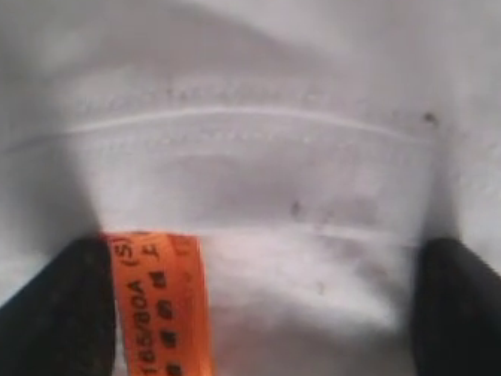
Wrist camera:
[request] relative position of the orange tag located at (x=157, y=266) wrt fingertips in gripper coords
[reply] Looks like 1.7 cm left, 1.3 cm up and 1.0 cm back.
